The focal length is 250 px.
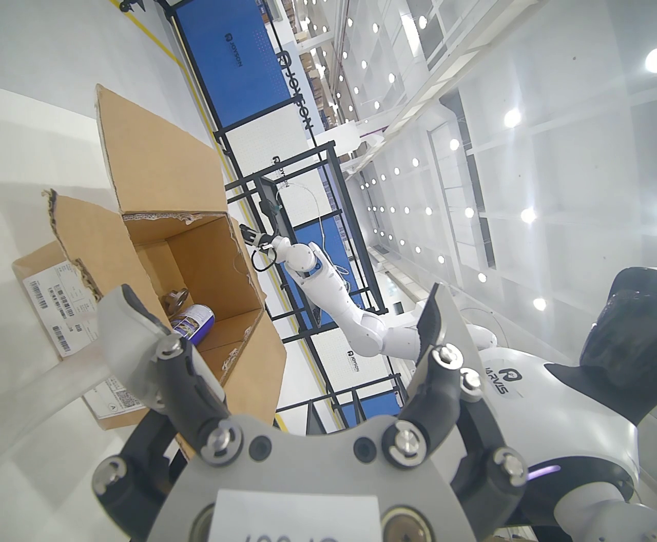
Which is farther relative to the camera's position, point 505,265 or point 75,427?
point 505,265

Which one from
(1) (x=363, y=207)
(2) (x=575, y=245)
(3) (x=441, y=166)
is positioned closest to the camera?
(2) (x=575, y=245)

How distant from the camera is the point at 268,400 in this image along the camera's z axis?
1.309 feet

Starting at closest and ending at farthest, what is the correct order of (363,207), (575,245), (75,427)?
(75,427), (575,245), (363,207)

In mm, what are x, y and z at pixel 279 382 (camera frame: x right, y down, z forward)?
(-66, 208, 476)

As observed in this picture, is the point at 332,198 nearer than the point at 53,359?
No

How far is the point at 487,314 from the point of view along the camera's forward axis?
4.95 m

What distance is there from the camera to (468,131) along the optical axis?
4.43m

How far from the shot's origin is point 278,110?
2869 mm

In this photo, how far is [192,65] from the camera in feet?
8.95

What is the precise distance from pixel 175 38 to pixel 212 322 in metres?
3.85

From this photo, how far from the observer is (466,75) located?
4.02 meters

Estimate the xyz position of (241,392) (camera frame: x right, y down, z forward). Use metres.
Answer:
(-0.101, 0.162, 0.338)

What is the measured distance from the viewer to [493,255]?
190.78 inches

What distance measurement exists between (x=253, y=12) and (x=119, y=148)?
3738 mm

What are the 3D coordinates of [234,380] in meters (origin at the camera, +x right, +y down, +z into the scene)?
(-0.109, 0.144, 0.333)

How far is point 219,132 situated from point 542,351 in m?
6.29

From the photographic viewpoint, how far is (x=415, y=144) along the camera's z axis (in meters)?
5.42

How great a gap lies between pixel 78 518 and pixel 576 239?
5.45 metres

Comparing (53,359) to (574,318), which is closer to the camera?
(53,359)

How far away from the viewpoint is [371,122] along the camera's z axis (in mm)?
5105

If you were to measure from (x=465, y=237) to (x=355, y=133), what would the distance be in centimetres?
318.8

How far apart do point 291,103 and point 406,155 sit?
387.6cm
